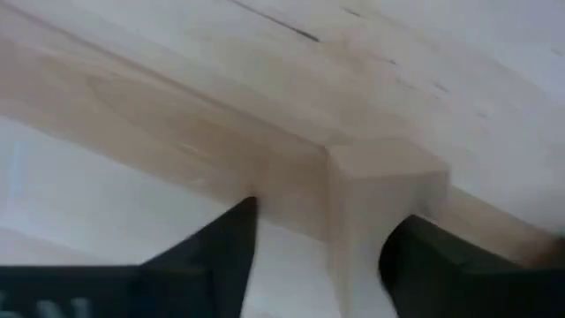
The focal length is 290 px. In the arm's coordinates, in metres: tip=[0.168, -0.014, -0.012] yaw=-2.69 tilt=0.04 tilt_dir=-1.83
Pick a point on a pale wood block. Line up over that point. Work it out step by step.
Pale wood block: pixel (380, 205)
Spot straight below the gripper: (313, 202)
Offset right in the picture: about 0.014 m
Offset up in the picture: about 0.015 m
Picture right, in the arm's axes = (cos(yaw), sin(yaw)) = (cos(-2.69), sin(-2.69)) = (-0.900, -0.436)
Picture up, in the arm's axes = (-sin(yaw), cos(yaw)) = (0.436, -0.900)
Move = offset right * picture right + offset up * picture up = 0.014 * (-0.900, -0.436) + 0.015 * (0.436, -0.900) = (-0.006, -0.020) m
Goal = tip + move = (0.168, -0.014) + (-0.006, -0.020) = (0.162, -0.034) m
Length of the move = sqrt((-0.006)^2 + (-0.020)^2) = 0.021 m
Already lined up (within 0.02 m)? 0.021 >= 0.02, so no
